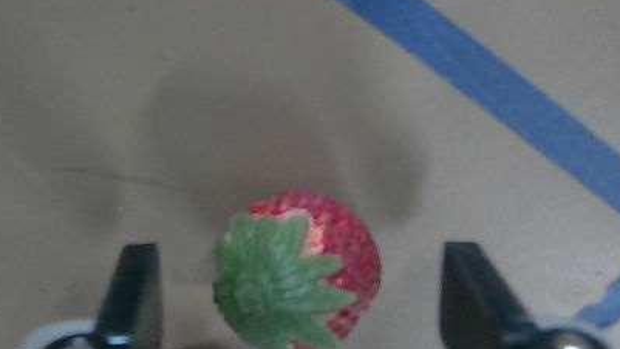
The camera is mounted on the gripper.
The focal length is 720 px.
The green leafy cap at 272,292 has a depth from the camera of 5.3 inches.
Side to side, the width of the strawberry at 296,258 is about 1.2 inches.
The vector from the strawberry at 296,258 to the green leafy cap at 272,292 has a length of 0.3 inches.
